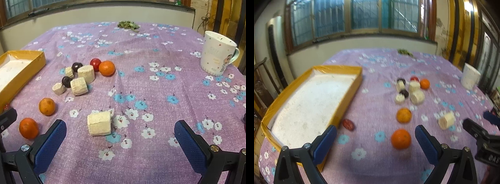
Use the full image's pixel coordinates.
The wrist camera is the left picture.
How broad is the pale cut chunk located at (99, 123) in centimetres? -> Around 3 cm across.
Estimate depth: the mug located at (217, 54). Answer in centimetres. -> 25 cm from the camera.
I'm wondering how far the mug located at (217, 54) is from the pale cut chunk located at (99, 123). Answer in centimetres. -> 31 cm or so.
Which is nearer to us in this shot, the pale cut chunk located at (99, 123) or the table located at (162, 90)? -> The closer one is the pale cut chunk.
